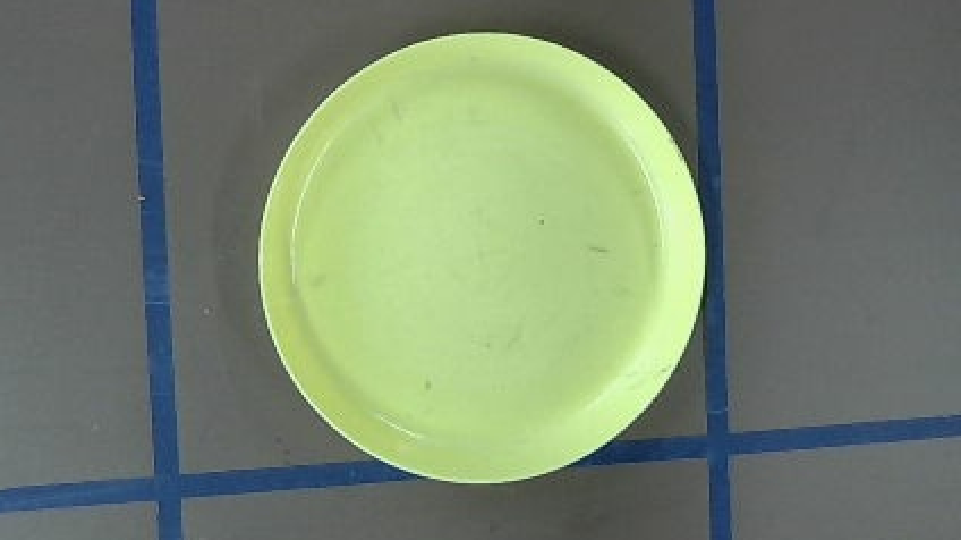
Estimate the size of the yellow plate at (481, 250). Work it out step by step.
Physical span ~ 18.6 cm
Edge pixels: (481, 35), (481, 482)
Span in pixels = 482 - 35 = 447 px
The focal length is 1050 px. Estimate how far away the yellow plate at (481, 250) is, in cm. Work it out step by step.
Depth = focal length * physical span / span in pixels = 1050 * 18.6 / 447 = 43.7 cm
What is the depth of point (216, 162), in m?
0.43
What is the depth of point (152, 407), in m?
0.43
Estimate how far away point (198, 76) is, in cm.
42.8
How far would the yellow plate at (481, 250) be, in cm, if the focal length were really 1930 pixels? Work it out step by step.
Depth = focal length * physical span / span in pixels = 1930 * 18.6 / 447 = 80.3 cm
